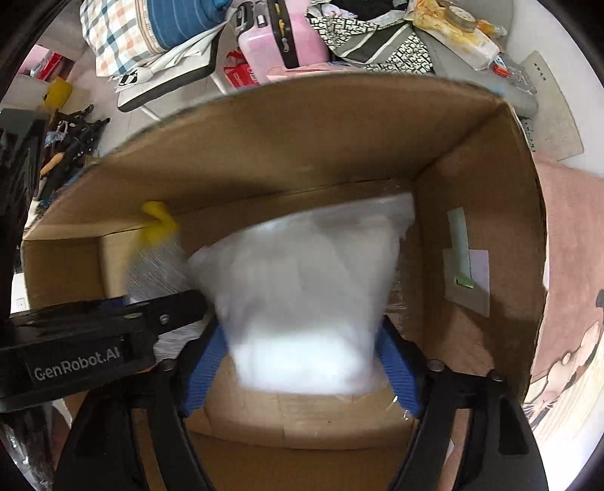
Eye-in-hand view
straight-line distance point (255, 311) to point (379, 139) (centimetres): 9
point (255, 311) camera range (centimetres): 11
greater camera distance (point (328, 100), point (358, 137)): point (358, 137)
